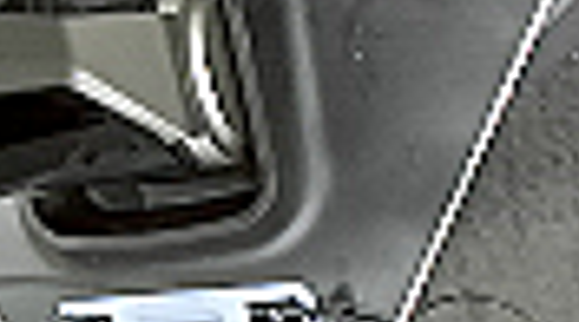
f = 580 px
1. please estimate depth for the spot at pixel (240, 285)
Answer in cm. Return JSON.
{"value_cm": 43.6}
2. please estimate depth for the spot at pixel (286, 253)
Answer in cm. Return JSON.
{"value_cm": 42.3}
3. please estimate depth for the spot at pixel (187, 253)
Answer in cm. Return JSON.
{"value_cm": 44.0}
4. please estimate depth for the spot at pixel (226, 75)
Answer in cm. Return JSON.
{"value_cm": 37.6}
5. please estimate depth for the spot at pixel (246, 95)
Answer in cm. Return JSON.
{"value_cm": 39.1}
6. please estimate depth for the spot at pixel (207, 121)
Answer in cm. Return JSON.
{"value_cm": 36.0}
